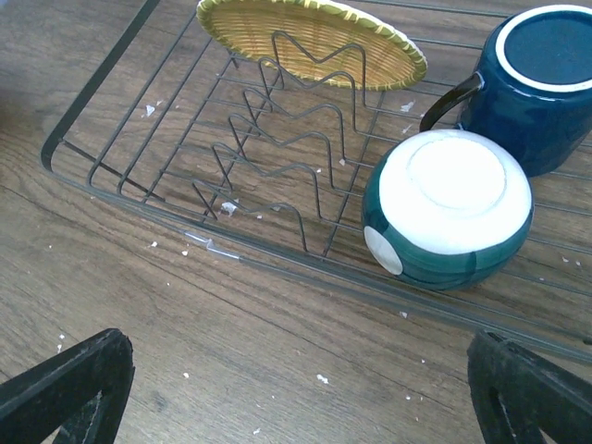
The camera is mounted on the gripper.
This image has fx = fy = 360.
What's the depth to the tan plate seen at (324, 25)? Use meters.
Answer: 0.264 meters
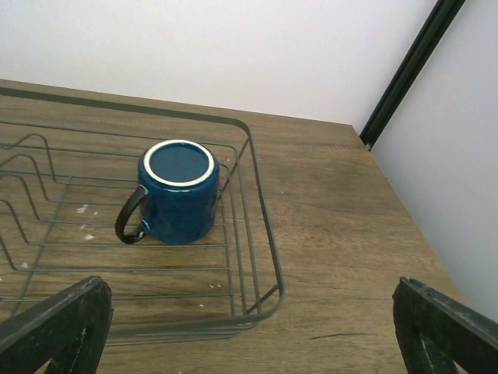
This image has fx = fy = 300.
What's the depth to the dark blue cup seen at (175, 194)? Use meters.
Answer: 0.290 meters
